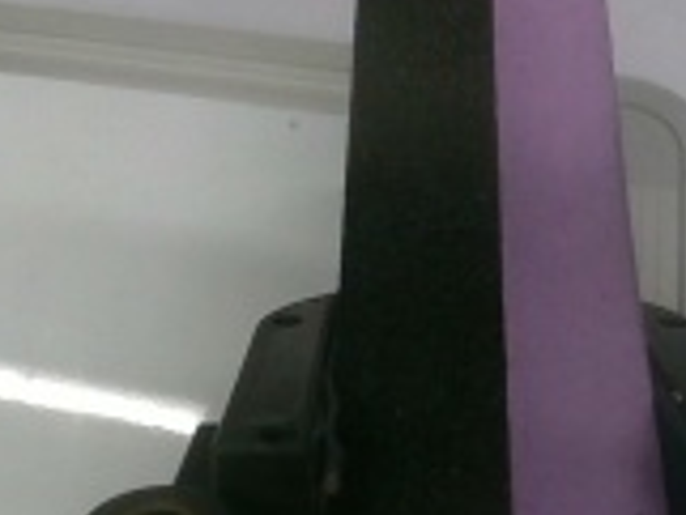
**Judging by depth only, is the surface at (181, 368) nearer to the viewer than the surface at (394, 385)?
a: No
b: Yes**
a

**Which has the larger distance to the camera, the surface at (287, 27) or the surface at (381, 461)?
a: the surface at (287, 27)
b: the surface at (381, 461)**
a

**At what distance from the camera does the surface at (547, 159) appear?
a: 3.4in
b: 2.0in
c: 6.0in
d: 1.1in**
a

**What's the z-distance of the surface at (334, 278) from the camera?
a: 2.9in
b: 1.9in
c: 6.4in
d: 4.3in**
c

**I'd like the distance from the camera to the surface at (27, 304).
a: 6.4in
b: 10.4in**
a

